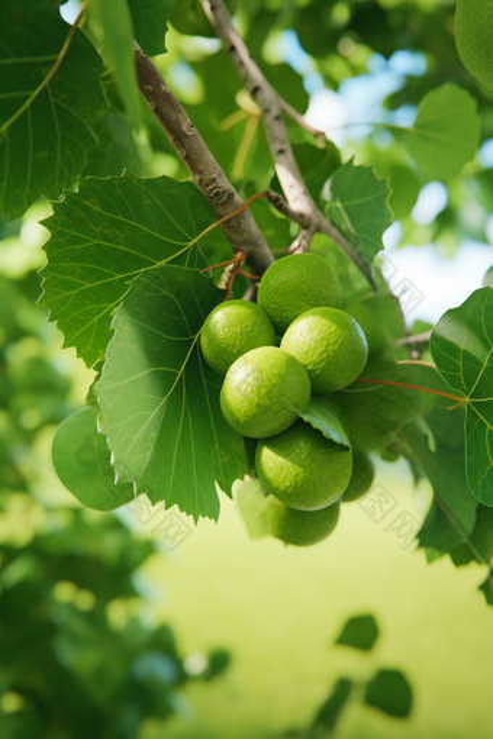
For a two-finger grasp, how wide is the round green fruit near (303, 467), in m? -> 0.042 m
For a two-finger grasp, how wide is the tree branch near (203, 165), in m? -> 0.013 m
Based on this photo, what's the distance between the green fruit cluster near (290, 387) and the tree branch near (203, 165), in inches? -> 5.1 in
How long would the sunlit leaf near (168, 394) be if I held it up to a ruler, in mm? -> 110 mm
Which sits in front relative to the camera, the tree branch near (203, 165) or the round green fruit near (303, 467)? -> the round green fruit
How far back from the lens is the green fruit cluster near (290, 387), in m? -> 0.298 m
